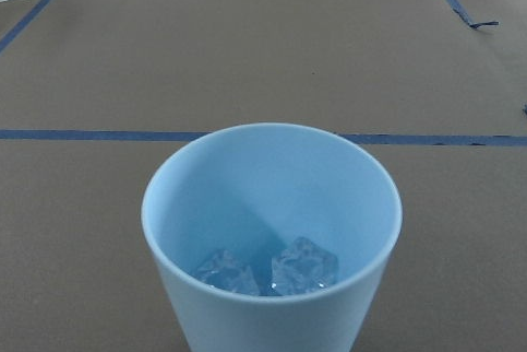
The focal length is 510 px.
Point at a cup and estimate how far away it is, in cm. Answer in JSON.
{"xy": [248, 188], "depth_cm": 19.3}
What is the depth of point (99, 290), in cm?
23.1
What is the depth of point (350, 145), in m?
0.171
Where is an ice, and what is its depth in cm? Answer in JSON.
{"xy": [303, 269], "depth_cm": 19.5}
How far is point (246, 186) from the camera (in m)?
0.192
